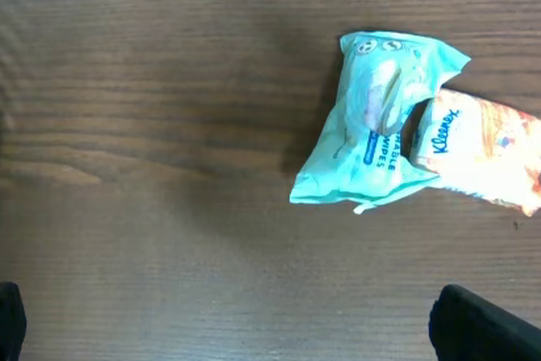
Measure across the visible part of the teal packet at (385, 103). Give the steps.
Physical span ≈ 10.8 cm
Opposite edges: (358, 212), (403, 34)
Span in pixels = √((403 − 358)² + (212 − 34)²) = 184 px
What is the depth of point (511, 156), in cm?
23.2
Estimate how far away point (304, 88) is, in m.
0.285
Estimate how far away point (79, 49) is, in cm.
30.7
